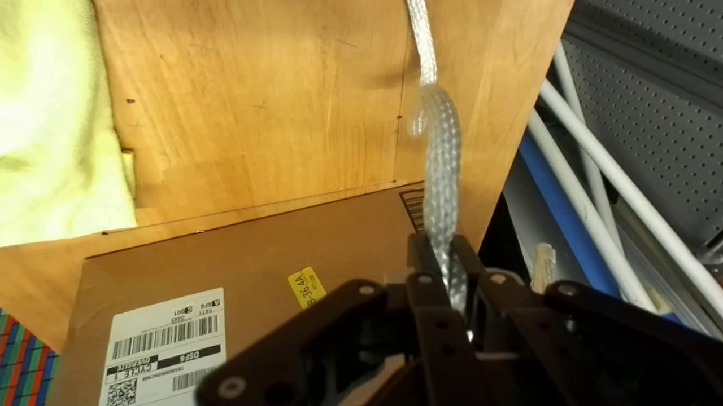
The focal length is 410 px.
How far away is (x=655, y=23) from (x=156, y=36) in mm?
1001

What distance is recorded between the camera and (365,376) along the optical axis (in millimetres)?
119

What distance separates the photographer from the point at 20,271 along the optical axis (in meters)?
0.430

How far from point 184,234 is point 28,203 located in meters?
0.165

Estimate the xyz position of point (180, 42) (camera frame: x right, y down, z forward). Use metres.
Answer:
(-0.135, -0.120, 0.305)

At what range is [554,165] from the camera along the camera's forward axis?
855 mm

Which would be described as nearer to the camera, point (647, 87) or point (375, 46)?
point (375, 46)

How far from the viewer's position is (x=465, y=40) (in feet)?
1.183

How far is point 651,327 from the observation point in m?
0.104

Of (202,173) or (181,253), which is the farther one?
(181,253)

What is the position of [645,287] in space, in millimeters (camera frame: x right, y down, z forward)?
(721, 210, 1060)

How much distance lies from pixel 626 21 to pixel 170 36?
1013 millimetres

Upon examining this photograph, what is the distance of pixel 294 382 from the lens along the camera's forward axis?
87 mm

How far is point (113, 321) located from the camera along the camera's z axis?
1.250ft

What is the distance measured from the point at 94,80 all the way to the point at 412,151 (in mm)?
286

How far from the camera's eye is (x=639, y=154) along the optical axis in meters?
0.964

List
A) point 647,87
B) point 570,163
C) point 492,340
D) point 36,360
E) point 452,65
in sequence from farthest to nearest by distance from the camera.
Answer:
point 570,163 → point 647,87 → point 36,360 → point 452,65 → point 492,340

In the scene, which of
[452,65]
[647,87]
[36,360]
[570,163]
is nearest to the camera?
[452,65]

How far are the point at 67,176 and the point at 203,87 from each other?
118 mm

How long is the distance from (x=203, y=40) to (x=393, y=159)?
21.7 centimetres

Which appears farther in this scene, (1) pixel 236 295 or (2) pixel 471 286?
(1) pixel 236 295

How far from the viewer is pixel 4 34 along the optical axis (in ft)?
0.826

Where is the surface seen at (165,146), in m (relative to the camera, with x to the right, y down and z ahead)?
(-0.174, -0.052, 0.365)
